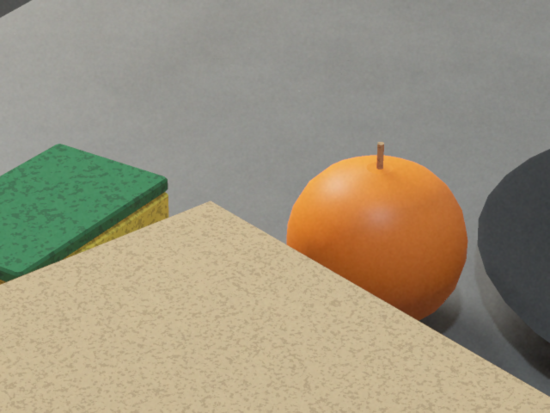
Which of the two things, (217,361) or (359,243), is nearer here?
(217,361)

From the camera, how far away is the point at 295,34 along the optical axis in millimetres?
812

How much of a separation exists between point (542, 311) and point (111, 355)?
0.560 feet

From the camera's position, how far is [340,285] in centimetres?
49.0

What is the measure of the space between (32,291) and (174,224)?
0.07 m

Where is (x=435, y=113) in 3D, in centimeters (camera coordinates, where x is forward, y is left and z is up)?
(72.0, -8.1, 4.7)

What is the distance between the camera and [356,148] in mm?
684

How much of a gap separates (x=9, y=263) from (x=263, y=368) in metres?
0.12

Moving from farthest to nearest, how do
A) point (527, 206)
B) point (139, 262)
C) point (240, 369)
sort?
point (527, 206) > point (139, 262) > point (240, 369)

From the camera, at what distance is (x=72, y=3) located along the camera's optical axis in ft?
2.81

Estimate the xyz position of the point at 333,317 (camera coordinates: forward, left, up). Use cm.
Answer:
(47.2, -1.9, -3.7)

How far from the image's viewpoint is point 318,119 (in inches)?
28.07

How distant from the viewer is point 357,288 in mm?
488

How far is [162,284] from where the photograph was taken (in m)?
0.49

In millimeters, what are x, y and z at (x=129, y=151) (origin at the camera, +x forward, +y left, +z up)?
(681, 70, 27)

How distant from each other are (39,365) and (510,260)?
205 mm

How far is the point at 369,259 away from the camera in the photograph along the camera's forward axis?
50.8 centimetres

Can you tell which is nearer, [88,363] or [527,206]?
[88,363]

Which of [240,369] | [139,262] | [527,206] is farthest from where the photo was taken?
[527,206]

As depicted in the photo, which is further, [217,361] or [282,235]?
[282,235]

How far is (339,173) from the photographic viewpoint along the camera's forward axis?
52.7cm

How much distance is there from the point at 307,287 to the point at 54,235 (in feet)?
0.35

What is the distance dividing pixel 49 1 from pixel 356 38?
19.2cm
